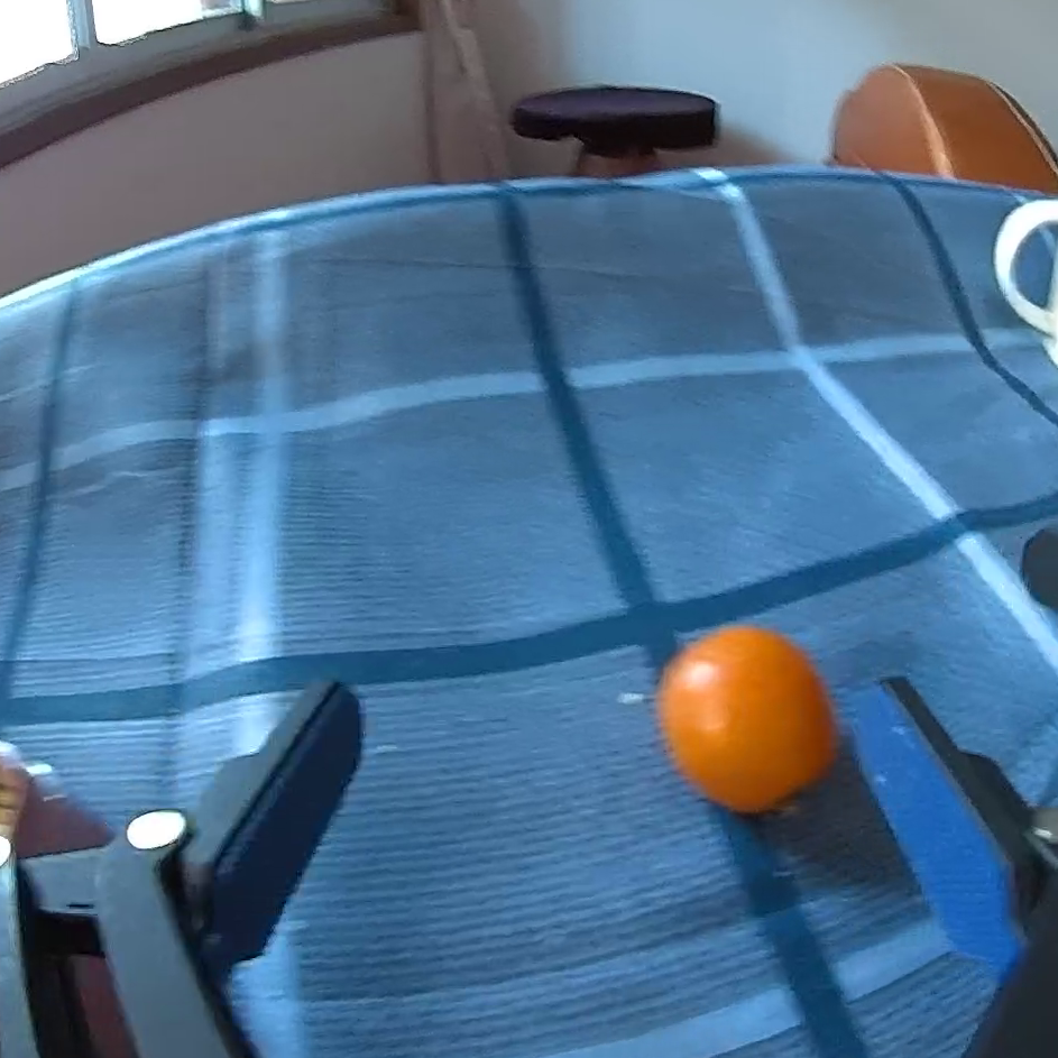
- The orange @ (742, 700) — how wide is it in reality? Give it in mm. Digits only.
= 35
